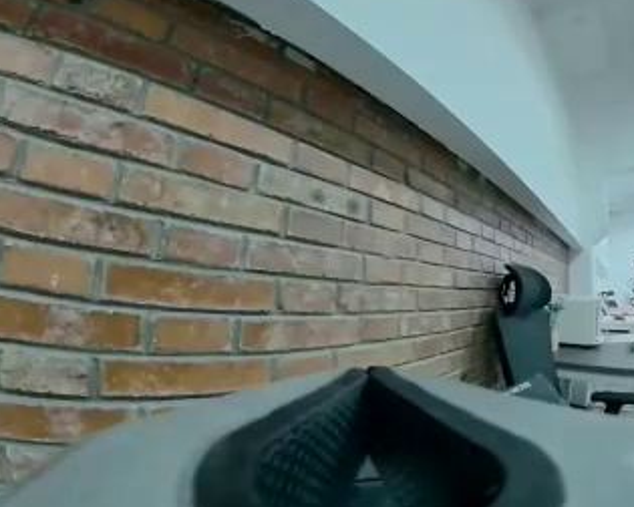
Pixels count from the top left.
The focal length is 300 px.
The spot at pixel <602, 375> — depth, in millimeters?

around 856 mm

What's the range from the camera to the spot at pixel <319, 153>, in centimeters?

around 52.2 cm

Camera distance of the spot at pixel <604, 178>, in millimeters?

around 1799 mm

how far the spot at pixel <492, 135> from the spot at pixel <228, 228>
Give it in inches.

around 27.3 in

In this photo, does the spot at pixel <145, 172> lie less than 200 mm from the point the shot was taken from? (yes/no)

no

